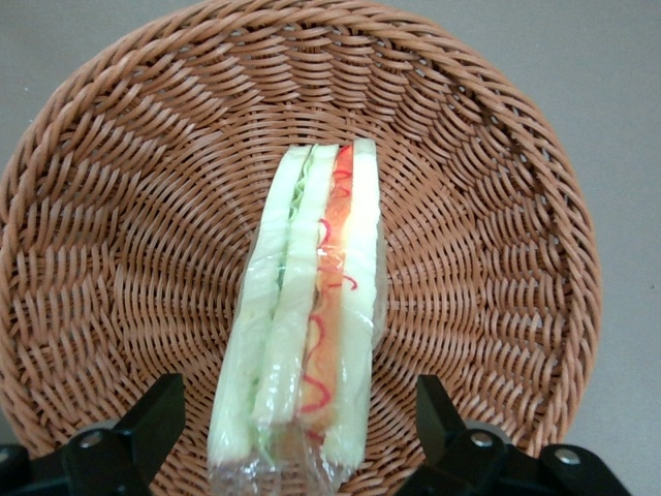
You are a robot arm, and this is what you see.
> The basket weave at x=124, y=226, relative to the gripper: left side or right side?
left
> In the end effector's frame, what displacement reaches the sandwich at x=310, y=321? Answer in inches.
0.2 inches to the right, then 1.3 inches up, then 0.8 inches back
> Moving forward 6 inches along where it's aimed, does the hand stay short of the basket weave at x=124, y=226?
no
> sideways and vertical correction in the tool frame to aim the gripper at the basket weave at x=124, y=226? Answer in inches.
4.1 inches to the left, then 2.2 inches up
